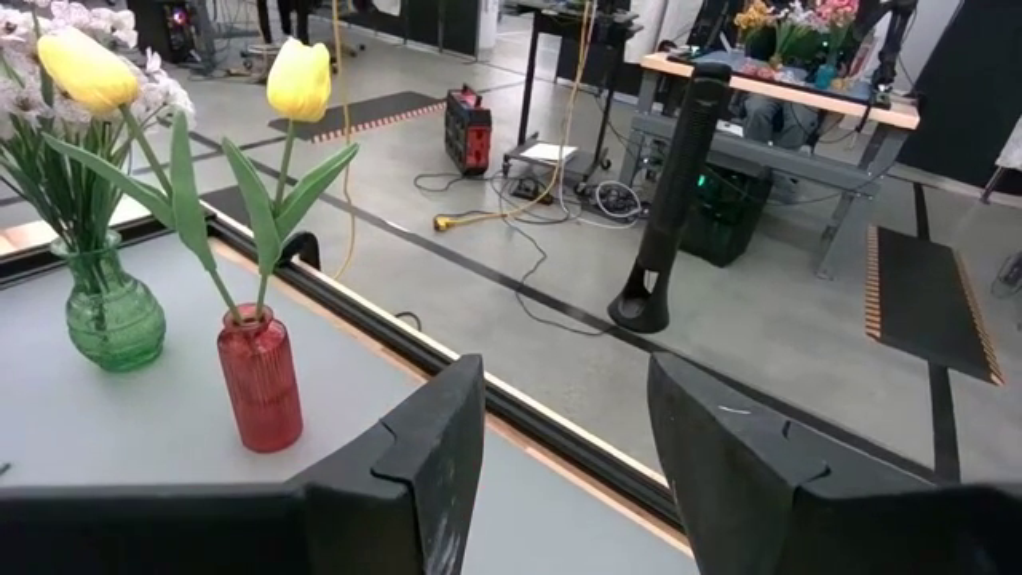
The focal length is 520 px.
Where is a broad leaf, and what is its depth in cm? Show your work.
Pixel: (316, 181)
Edge pixels: (277, 228), (343, 148)
Apparent size = √((343 − 277)² + (228 − 148)²) = 104 px
Real size ≈ 7.2 cm
Depth = focal length × real size ÷ apparent size = 520 × 7.2 ÷ 104 = 36.0 cm
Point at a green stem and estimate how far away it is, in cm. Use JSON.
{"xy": [289, 144], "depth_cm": 33.8}
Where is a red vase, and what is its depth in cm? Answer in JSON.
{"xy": [253, 344], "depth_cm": 39.5}
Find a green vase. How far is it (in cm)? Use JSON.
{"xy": [115, 312], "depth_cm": 47.5}
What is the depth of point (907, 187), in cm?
429.0
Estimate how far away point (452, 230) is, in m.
2.684
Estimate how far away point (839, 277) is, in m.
2.786
